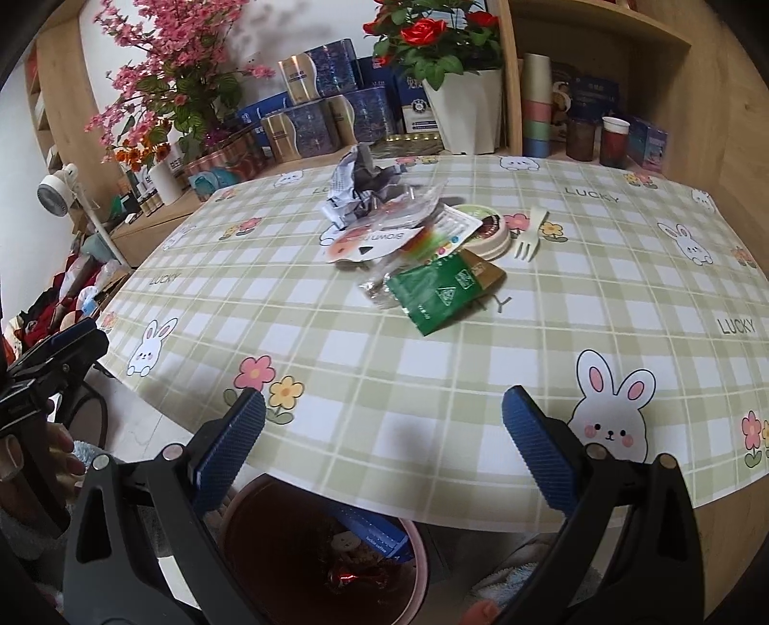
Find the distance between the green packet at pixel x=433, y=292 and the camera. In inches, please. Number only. 8.8
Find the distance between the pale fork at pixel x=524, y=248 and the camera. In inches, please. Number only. 10.5
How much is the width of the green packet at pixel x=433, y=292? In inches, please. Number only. 2.4
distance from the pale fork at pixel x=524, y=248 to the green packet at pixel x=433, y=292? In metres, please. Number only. 0.119
